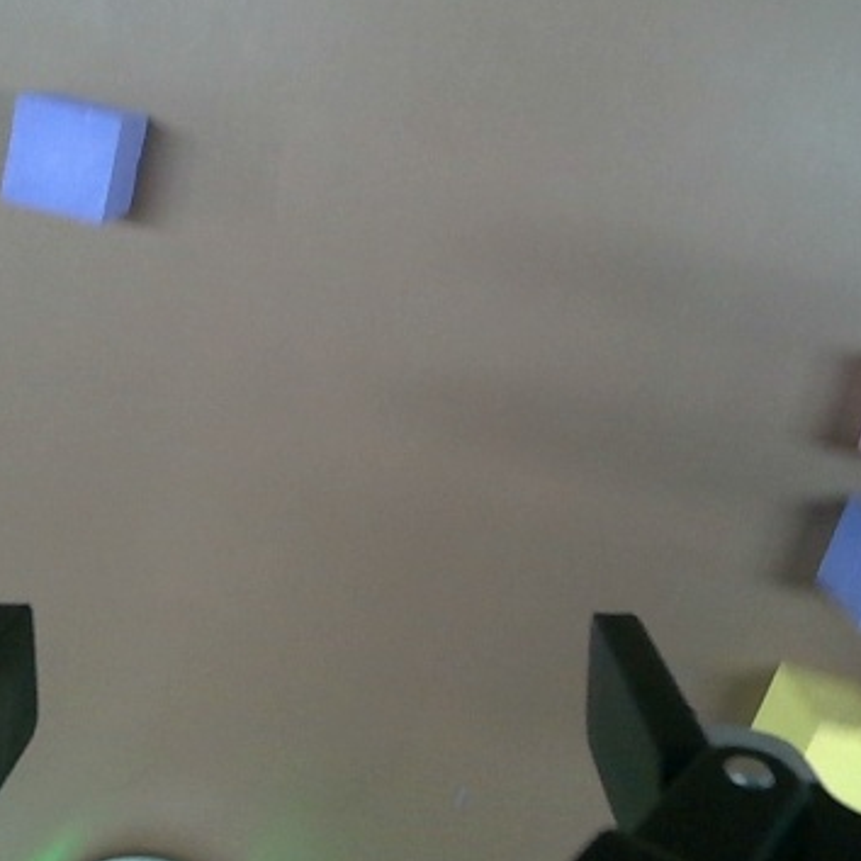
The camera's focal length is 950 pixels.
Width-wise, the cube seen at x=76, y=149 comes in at 7 centimeters.
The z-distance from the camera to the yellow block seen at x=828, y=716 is 60 centimeters.
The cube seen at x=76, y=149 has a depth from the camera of 51 centimeters.
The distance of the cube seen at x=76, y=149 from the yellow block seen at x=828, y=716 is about 58 centimeters.
